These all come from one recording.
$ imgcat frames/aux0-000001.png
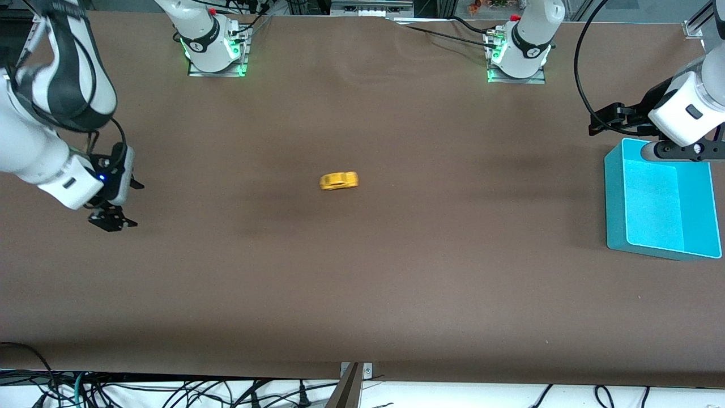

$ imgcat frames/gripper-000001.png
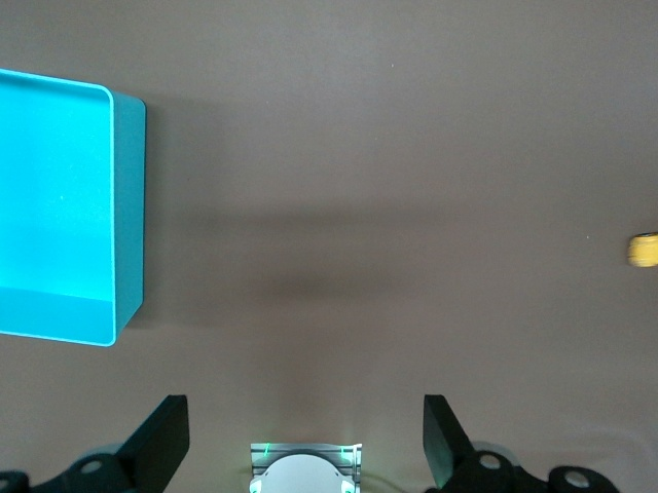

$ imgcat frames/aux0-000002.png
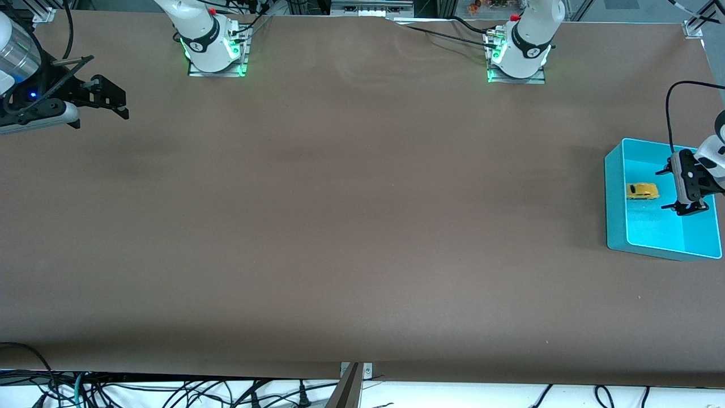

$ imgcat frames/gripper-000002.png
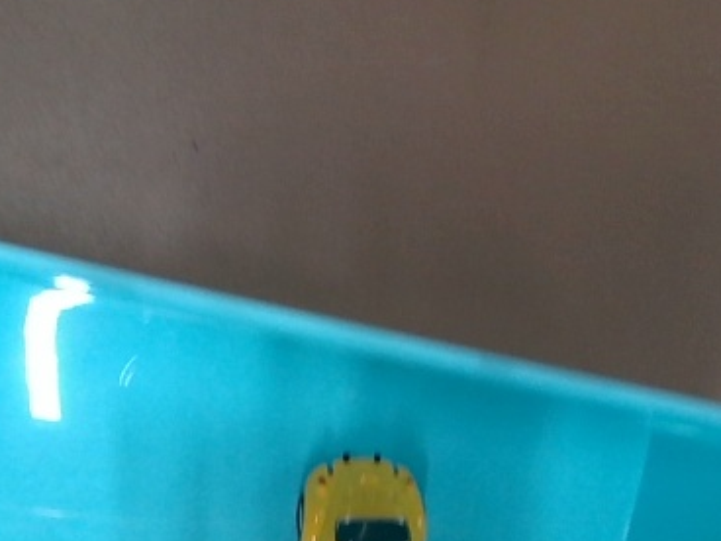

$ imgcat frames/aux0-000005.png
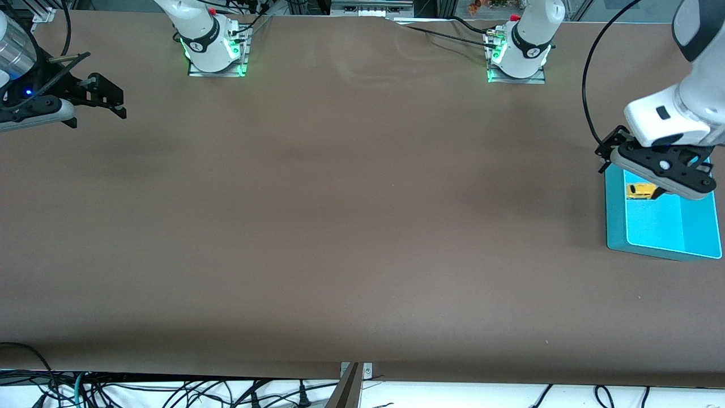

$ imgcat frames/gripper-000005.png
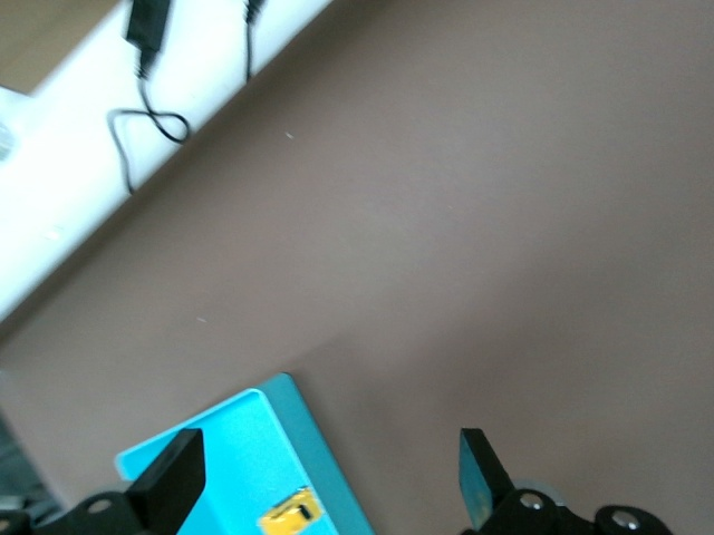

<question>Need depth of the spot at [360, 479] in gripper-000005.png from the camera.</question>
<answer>about 24.0 inches</answer>
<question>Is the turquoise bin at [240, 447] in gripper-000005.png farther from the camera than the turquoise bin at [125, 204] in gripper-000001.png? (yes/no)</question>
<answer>yes</answer>
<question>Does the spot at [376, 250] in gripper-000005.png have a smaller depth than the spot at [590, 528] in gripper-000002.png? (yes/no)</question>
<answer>no</answer>
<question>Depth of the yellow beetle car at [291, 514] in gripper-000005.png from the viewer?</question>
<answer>about 24.0 inches</answer>
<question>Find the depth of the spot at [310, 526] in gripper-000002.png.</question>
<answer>about 9.8 inches</answer>
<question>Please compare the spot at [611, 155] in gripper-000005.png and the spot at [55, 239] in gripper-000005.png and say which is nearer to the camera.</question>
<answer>the spot at [611, 155] in gripper-000005.png</answer>
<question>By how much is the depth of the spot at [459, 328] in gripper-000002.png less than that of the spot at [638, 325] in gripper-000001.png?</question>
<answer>13.4 inches</answer>
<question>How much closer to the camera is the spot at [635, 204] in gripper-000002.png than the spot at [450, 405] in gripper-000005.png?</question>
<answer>10.6 inches</answer>
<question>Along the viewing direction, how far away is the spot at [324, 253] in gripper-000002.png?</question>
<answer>about 11.0 inches</answer>
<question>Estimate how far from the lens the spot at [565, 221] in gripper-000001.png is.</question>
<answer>about 22.5 inches</answer>
